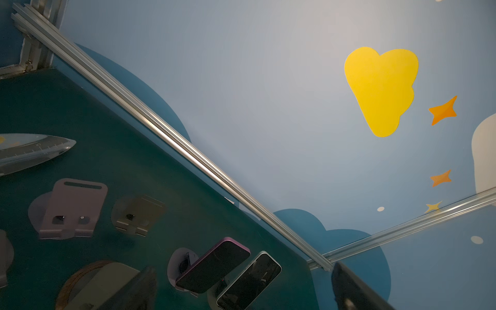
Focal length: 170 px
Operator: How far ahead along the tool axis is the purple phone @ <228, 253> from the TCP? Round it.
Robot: Approximately 16 cm
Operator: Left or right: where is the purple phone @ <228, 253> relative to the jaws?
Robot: Left
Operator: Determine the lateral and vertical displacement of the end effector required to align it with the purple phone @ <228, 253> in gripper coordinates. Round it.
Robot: 3 cm left, then 17 cm down
